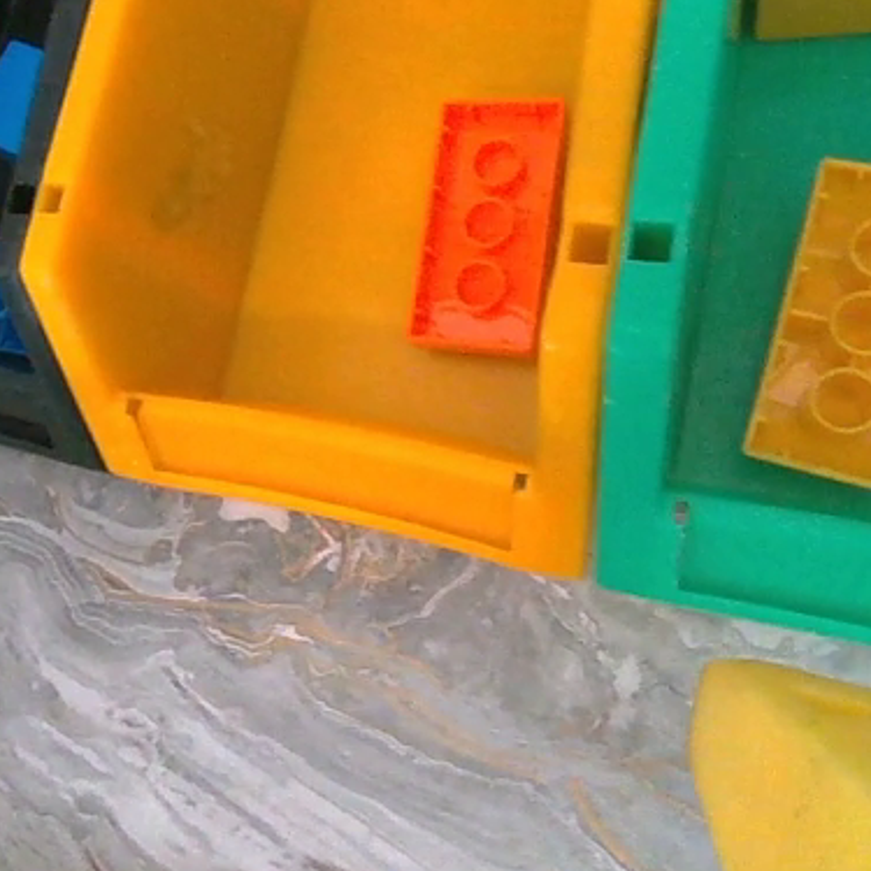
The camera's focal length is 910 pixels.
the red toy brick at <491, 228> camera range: 22.5 centimetres
